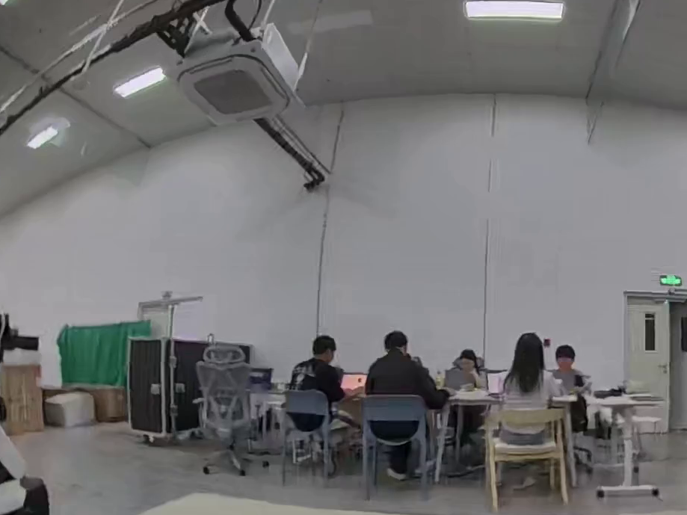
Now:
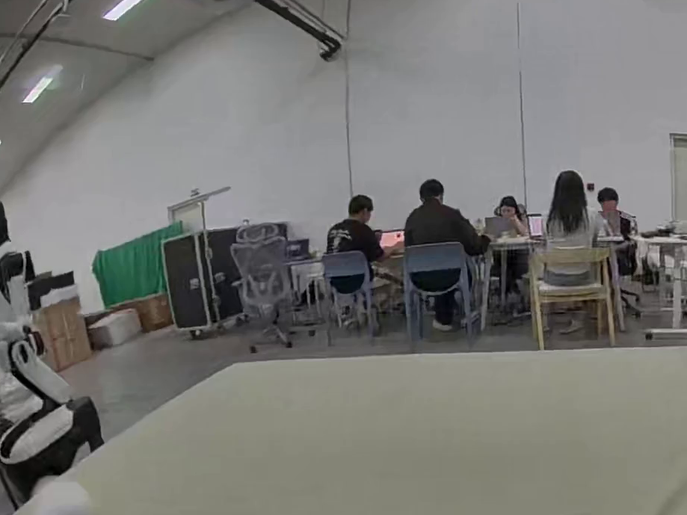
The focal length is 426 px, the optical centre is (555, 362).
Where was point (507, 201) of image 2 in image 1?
[466, 354]
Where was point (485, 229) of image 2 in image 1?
[444, 382]
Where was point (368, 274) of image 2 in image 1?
[328, 416]
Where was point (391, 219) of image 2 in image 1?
[353, 362]
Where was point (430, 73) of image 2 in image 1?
[404, 219]
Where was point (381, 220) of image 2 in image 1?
[343, 362]
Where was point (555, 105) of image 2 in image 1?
[517, 260]
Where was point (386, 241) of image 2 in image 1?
[347, 383]
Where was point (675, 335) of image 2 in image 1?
[626, 493]
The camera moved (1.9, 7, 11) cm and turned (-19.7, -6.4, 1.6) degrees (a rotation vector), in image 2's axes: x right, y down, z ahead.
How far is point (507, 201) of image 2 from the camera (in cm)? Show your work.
In image 1: (466, 354)
Lens distortion: too large to triangulate
Depth ≈ 452.1 cm
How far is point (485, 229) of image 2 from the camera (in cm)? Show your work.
In image 1: (444, 382)
Lens distortion: small
With the camera's turn undone = (444, 382) rotated by (19.7, 6.4, -1.6) degrees = (489, 235)
Parallax in y = 235 − 229 = 6 px, too small to triangulate
Depth ≈ 425.3 cm
